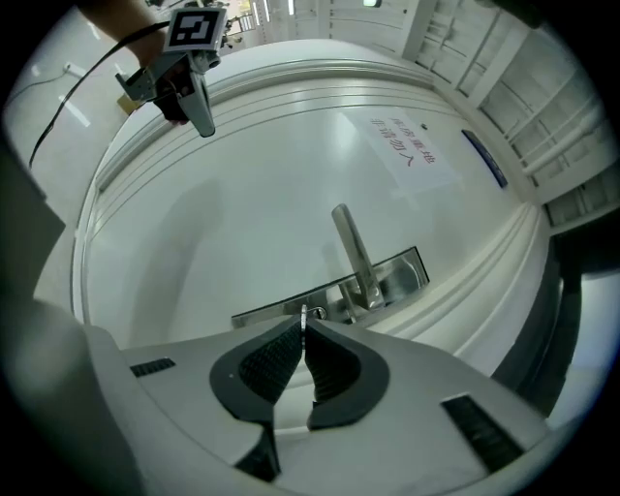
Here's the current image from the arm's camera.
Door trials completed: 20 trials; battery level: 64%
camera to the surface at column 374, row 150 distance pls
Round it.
Roughly 29cm.
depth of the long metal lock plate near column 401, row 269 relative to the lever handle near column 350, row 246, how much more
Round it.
The long metal lock plate near column 401, row 269 is farther by 5cm.
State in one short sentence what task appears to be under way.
A gripper seems to be working at the lock or handle of a door.
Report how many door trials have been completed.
20 trials have been completed.
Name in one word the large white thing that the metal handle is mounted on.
Door.
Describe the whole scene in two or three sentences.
A wide fisheye view shows a white door with a shiny metal lever handle on a long plate, and a paper sign with red Chinese writing. A gripper with dark pads reaches in from the bottom of the view. At the upper left, a hand holds another device with a black and white square marker on it.
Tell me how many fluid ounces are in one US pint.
One US pint is 16 US fluid ounces.
